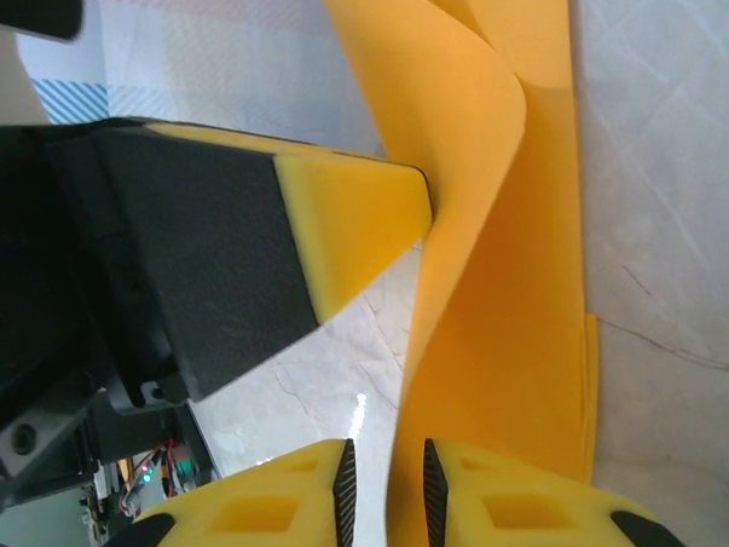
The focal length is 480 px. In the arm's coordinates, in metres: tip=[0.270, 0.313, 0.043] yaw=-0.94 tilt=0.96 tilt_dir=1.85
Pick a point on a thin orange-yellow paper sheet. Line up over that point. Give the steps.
Thin orange-yellow paper sheet: pixel (463, 73)
Spot straight below the gripper: (485, 422)
Error right in the image ≈ -0.007 m
Error up in the image ≈ 0.077 m
Image right, in the arm's axes = (cos(yaw), sin(yaw)) = (cos(-0.94), sin(-0.94)) = (0.590, -0.808)
Image up, in the arm's axes = (-sin(yaw), cos(yaw)) = (0.808, 0.590)
Move = error right × image right + error up × image up = -0.007 × (0.590, -0.808) + 0.077 × (0.808, 0.590) = (0.058, 0.051) m
New position = tip + move = (0.270, 0.313) + (0.058, 0.051) = (0.328, 0.364) m
Distance to move = √(0.058² + 0.051²) = 0.077 m
Lined up already (within 0.02 m)? 0.077 ≥ 0.02, so no
